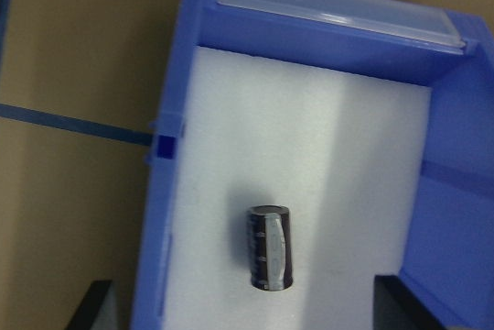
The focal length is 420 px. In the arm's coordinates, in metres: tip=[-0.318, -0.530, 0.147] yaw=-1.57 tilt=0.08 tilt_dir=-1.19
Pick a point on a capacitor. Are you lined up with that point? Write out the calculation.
Capacitor: at (267, 221)
Spot straight below the gripper: (212, 198)
Offset right in the image ~ 0.033 m
Offset up in the image ~ -0.009 m
Image right, in the arm's axes = (cos(yaw), sin(yaw)) = (cos(-1.57), sin(-1.57)) = (0.001, -1.000)
Image up, in the arm's axes = (-sin(yaw), cos(yaw)) = (1.000, 0.001)
Move = offset right * image right + offset up * image up = 0.033 * (0.001, -1.000) + (-0.009) * (1.000, 0.001) = (-0.009, -0.033) m
Target = tip + move = (-0.318, -0.530) + (-0.009, -0.033) = (-0.327, -0.563) m
Length of the move = sqrt((-0.009)**2 + (-0.033)**2) = 0.034 m
Lined up (within 0.02 m)? 0.034 >= 0.02, so no
